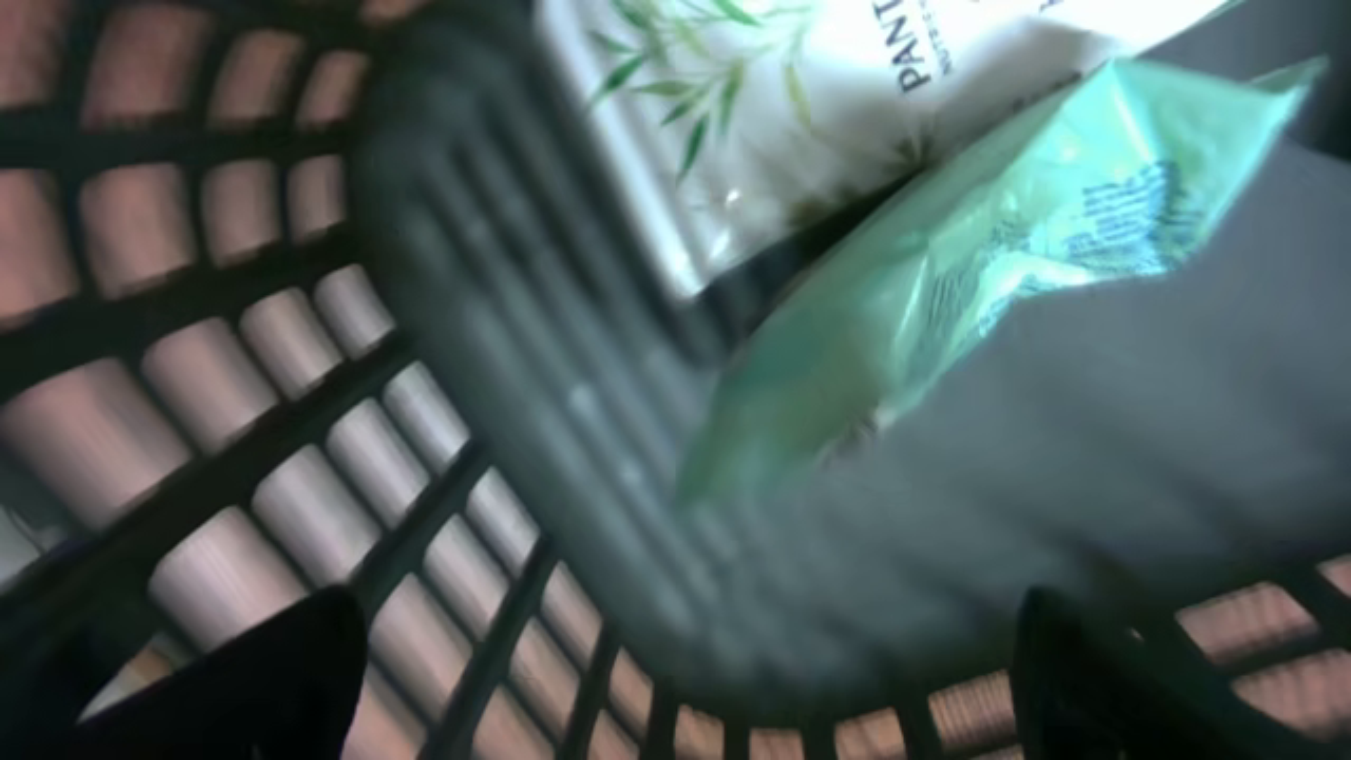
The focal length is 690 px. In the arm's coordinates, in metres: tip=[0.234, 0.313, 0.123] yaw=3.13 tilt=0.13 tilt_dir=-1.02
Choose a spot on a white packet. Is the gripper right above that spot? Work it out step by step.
White packet: pixel (771, 104)
Where the gripper would land: (702, 373)
Gap right in the picture: about 0.014 m
Gap up in the picture: about 0.070 m
Picture right, in the arm's axes = (cos(yaw), sin(yaw)) = (cos(3.13), sin(3.13)) = (-1.000, 0.012)
Picture up, in the arm's axes = (-sin(yaw), cos(yaw)) = (-0.012, -1.000)
Move = gap right * picture right + gap up * picture up = 0.014 * (-1.000, 0.012) + 0.070 * (-0.012, -1.000) = (-0.015, -0.070) m
Target = tip + move = (0.234, 0.313) + (-0.015, -0.070) = (0.219, 0.243) m
Distance to move = sqrt((-0.015)^2 + (-0.070)^2) = 0.072 m
Lined up (within 0.02 m)? 0.072 >= 0.02, so no
